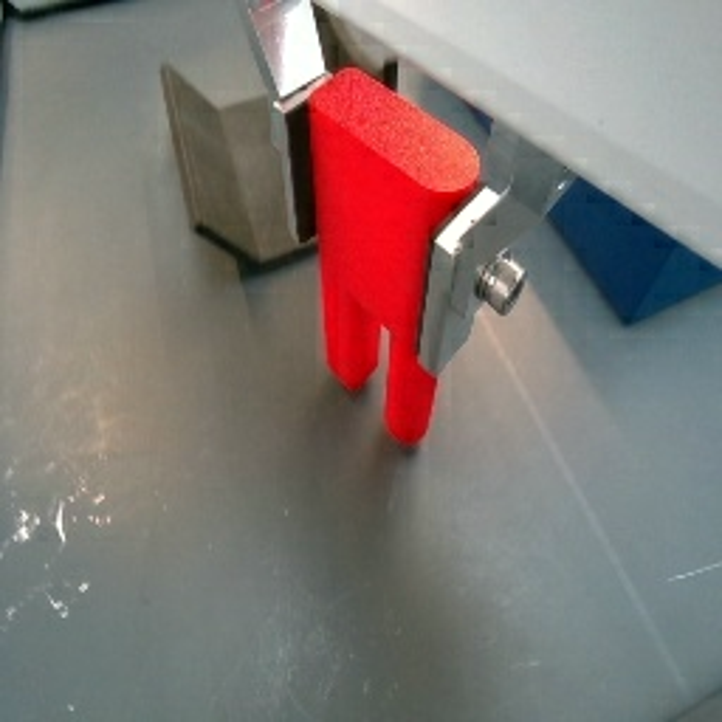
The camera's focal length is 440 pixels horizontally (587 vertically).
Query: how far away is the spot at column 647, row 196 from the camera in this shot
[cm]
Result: Close to 6.7cm.
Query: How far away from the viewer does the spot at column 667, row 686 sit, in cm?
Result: 15.6cm or so.
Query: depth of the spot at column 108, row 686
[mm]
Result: The spot at column 108, row 686 sits about 157mm away.
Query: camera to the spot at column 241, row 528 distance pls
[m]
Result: Around 0.182m.
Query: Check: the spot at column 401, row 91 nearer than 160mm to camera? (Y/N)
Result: N
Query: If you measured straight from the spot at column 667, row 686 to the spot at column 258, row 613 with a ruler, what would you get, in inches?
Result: ~5.9in
